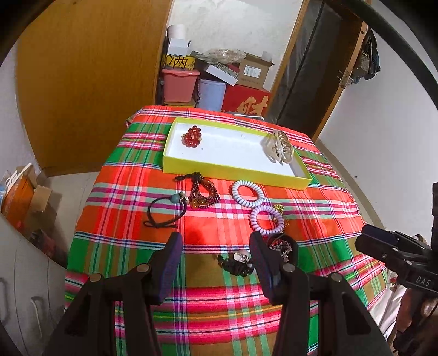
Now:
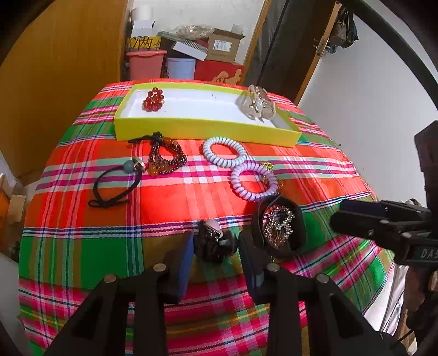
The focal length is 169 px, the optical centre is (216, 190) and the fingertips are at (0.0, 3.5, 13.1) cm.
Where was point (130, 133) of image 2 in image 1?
[176, 169]
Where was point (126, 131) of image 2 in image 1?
[173, 167]
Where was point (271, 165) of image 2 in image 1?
[282, 207]
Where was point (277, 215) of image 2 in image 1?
[280, 247]
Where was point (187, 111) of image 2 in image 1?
[220, 151]
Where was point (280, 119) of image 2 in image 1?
[297, 164]
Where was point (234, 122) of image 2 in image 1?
[257, 171]
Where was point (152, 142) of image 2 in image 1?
[194, 180]
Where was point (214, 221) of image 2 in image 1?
[236, 248]
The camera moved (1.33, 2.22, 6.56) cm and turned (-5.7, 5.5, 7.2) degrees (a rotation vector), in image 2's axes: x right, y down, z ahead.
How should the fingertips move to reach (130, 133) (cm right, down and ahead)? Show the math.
Match in image 1: (176, 169)
Lens distortion: too large to triangulate
Estimated depth ≈ 18.2 cm
Right of the camera ≈ -10.8 cm
Down from the camera ≈ -7.0 cm
From the fingertips = (right, down, depth) − fingertips = (-10.8, -7.0, 18.2) − (0.0, 3.5, 13.1) = (-10.8, -10.5, 5.1) cm
Is that point where the fingertips would close? no
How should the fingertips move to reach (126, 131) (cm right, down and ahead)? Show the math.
Match in image 1: (173, 167)
Lens distortion: too large to triangulate
Estimated depth ≈ 17.7 cm
Right of the camera ≈ -11.2 cm
Down from the camera ≈ -7.3 cm
From the fingertips = (right, down, depth) − fingertips = (-11.2, -7.3, 17.7) − (0.0, 3.5, 13.1) = (-11.2, -10.8, 4.6) cm
Is that point where the fingertips would close? no
